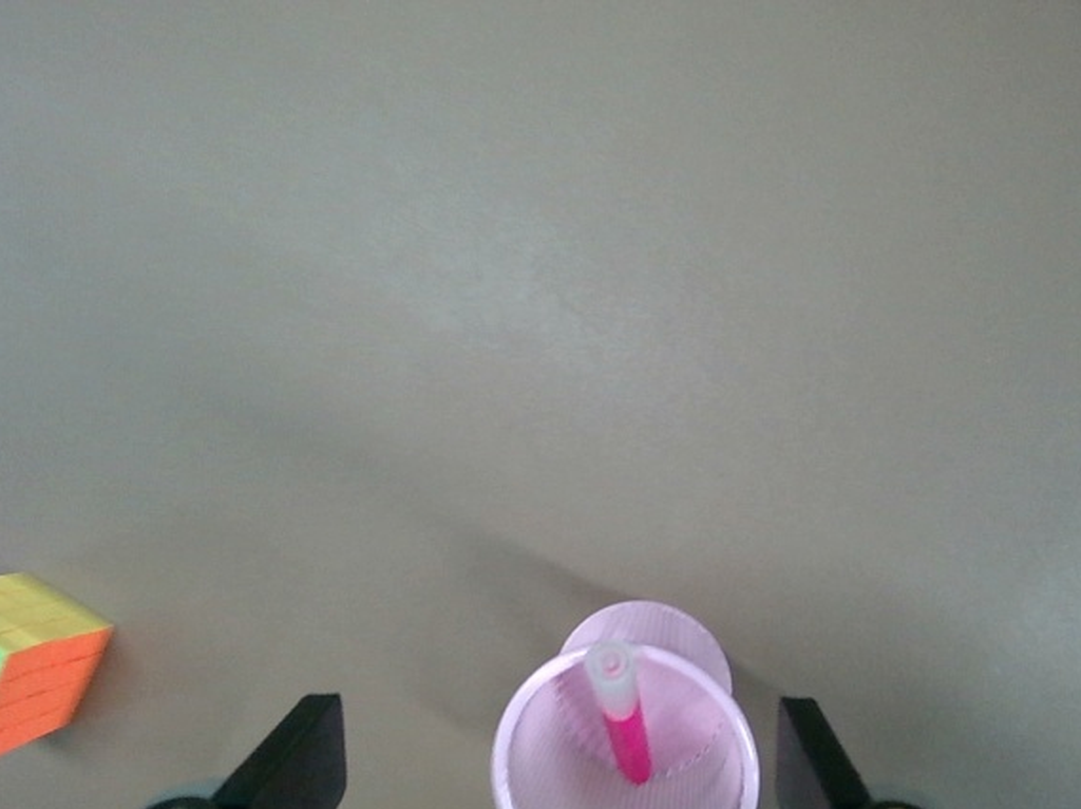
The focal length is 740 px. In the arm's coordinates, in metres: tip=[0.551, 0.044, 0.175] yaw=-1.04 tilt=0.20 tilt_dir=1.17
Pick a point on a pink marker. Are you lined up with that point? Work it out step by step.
Pink marker: at (608, 663)
Where the gripper would land: (602, 676)
Offset right in the image ~ 0.002 m
Offset up in the image ~ 0.003 m
Image right, in the arm's axes = (cos(yaw), sin(yaw)) = (cos(-1.04), sin(-1.04)) = (0.506, -0.862)
Image up, in the arm's axes = (-sin(yaw), cos(yaw)) = (0.862, 0.506)
Move = offset right * image right + offset up * image up = 0.002 * (0.506, -0.862) + 0.003 * (0.862, 0.506) = (0.004, 0.000) m
New position = tip + move = (0.551, 0.044) + (0.004, 0.000) = (0.555, 0.044) m
Length of the move = sqrt(0.004**2 + 0.000**2) = 0.004 m
Lined up (within 0.02 m)? 0.004 < 0.02, so yes
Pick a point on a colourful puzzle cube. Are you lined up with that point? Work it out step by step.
Colourful puzzle cube: at (52, 640)
Where the gripper would land: (602, 676)
Offset right in the image ~ -0.268 m
Offset up in the image ~ -0.003 m
Image right, in the arm's axes = (cos(yaw), sin(yaw)) = (cos(-1.04), sin(-1.04)) = (0.506, -0.862)
Image up, in the arm's axes = (-sin(yaw), cos(yaw)) = (0.862, 0.506)
Move = offset right * image right + offset up * image up = -0.268 * (0.506, -0.862) + (-0.003) * (0.862, 0.506) = (-0.138, 0.229) m
New position = tip + move = (0.551, 0.044) + (-0.138, 0.229) = (0.413, 0.273) m
Length of the move = sqrt((-0.138)**2 + 0.229**2) = 0.267 m
Lined up (within 0.02 m)? 0.267 >= 0.02, so no
